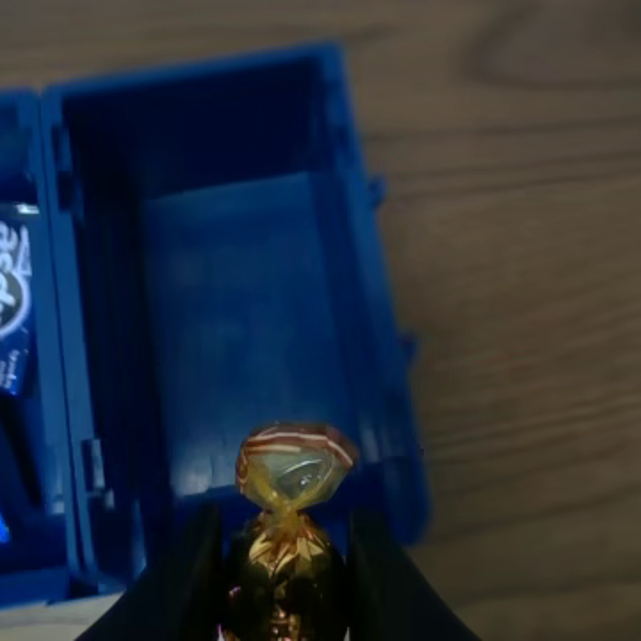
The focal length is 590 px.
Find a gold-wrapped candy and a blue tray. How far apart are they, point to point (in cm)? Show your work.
Gold-wrapped candy: pixel (287, 581), depth ≈ 8.3 cm
Blue tray: pixel (216, 330), depth ≈ 25.3 cm
Gap across the image ≈ 4.8 cm
Depth gap = 25.3 − 8.3 = 17.0 cm
Straight-line distance = √(gap across the image² + depth gap²) = √(4.8² + 17.0²) = 17.7 cm
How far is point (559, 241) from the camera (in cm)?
27.0
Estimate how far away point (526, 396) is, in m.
0.26
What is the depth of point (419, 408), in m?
0.25
